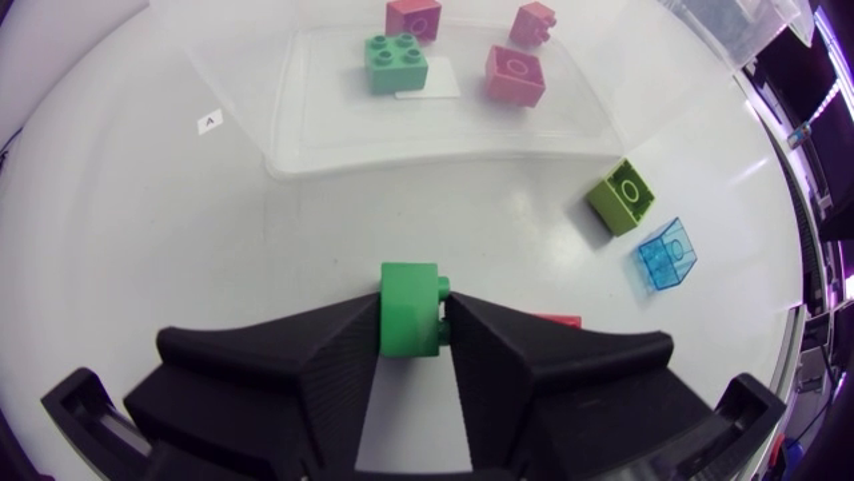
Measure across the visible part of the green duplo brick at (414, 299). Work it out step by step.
Physical size ≈ 3.3 cm
Edges: (414, 263), (414, 357)
Size in the image = 357 - 263 = 94 px
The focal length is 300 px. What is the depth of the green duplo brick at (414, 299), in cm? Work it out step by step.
Depth = focal length * physical size / size in the image = 300 * 3.3 / 94 = 10.5 cm
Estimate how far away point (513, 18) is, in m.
0.081
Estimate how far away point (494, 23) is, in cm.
8.4
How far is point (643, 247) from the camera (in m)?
0.139
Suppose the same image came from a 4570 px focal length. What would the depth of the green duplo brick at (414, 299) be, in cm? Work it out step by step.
Depth = focal length * physical size / size in the image = 4570 * 3.3 / 94 = 160.4 cm
